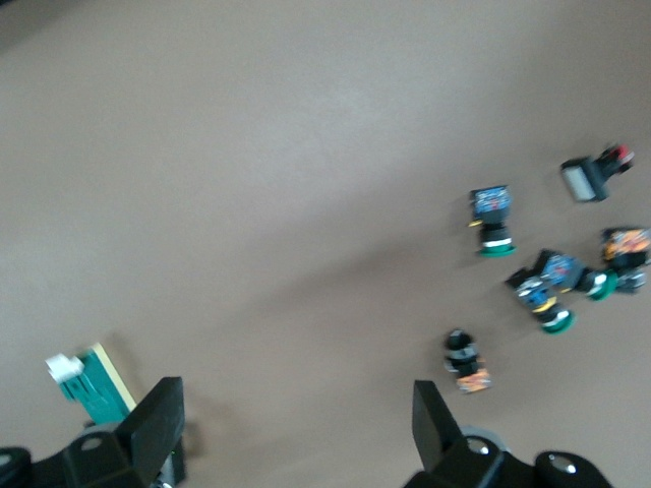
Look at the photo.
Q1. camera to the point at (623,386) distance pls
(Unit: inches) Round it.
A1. 19 in

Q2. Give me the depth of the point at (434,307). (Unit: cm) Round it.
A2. 49 cm

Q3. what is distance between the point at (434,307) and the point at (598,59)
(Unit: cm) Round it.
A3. 33 cm

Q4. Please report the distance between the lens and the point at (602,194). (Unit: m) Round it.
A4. 0.42 m

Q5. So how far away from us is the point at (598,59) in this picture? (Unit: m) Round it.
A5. 0.42 m

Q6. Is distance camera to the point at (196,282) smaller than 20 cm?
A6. no

